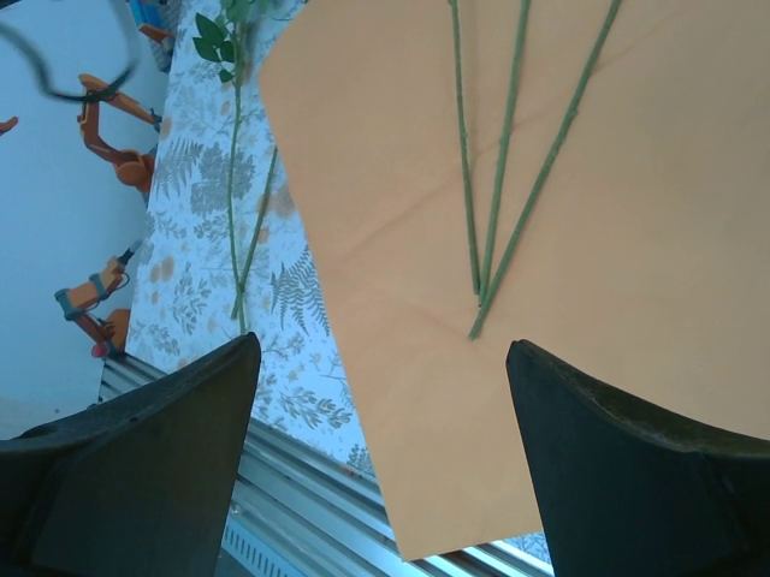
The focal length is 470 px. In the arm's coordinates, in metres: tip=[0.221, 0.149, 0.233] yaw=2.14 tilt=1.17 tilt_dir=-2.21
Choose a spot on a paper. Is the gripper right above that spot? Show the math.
Paper: pixel (638, 279)
Going straight down, the gripper lands at: (594, 359)
Offset right in the image ≈ 0.031 m
Offset up in the image ≈ 0.050 m
Image right, in the arm's axes = (cos(yaw), sin(yaw)) = (cos(2.14), sin(2.14)) = (-0.539, 0.842)
Image up, in the arm's axes = (-sin(yaw), cos(yaw)) = (-0.842, -0.539)
Move = offset right × image right + offset up × image up = 0.031 × (-0.539, 0.842) + 0.050 × (-0.842, -0.539) = (-0.059, -0.001) m
Goal = tip + move = (0.221, 0.149) + (-0.059, -0.001) = (0.162, 0.148) m
Length of the move = √((-0.059)² + (-0.001)²) = 0.059 m
Lined up (within 0.02 m)? 0.059 ≥ 0.02, so no
